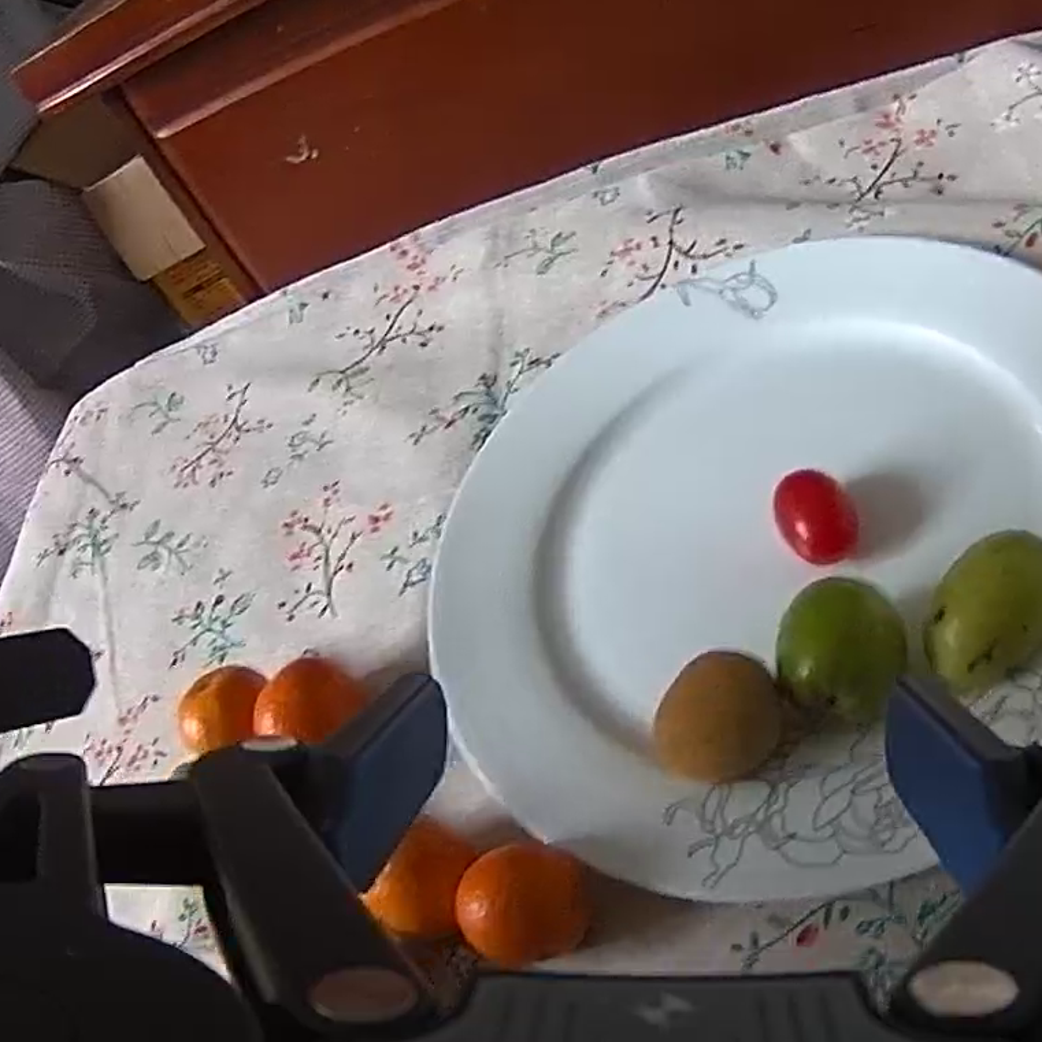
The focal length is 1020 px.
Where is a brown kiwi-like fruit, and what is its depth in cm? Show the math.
Position in the image: (716, 723)
Edges: (718, 651), (718, 781)
Size in pixels = 781 − 651 = 130 px
True size ≈ 2.9 cm
Distance = focal length × true size ÷ size in pixels = 1020 × 2.9 ÷ 130 = 22.8 cm
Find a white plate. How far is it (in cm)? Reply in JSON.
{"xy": [610, 545], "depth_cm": 28.6}
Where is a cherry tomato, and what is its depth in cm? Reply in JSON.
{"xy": [815, 514], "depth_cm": 25.1}
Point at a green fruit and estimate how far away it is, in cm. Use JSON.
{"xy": [990, 619], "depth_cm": 20.5}
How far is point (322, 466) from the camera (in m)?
0.366
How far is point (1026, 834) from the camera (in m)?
0.076
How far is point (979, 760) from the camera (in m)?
0.096
